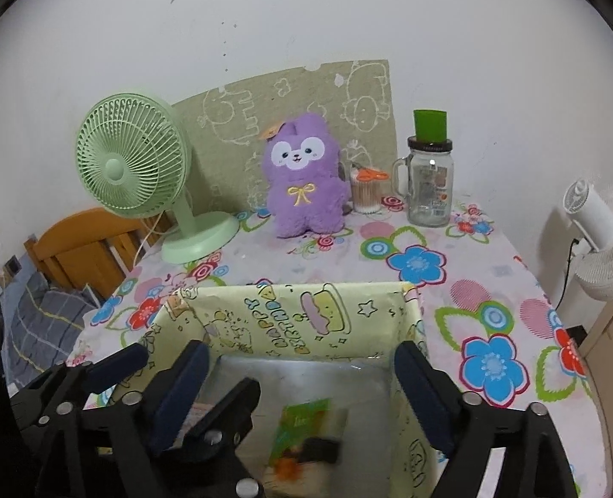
Of the spot at pixel (114,315) and the spot at pixel (325,351), the more distant from the viewpoint is the spot at pixel (114,315).
From the viewpoint of this photo, the spot at pixel (94,331) is 31.8 cm away.
Relative to the camera, the spot at pixel (467,86) sits at a depth of 37.1 cm.
